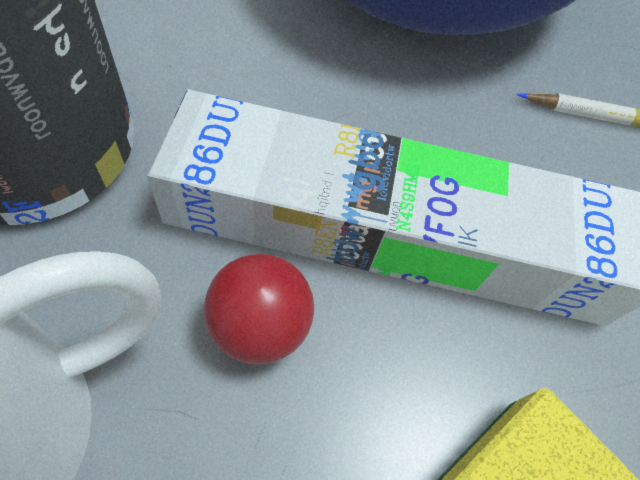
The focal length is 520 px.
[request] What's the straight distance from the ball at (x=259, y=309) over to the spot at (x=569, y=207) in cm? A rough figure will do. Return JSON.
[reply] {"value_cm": 13}
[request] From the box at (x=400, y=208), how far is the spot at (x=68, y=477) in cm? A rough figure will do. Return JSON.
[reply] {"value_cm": 15}
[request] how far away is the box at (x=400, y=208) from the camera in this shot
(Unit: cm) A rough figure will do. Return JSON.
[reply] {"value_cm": 20}
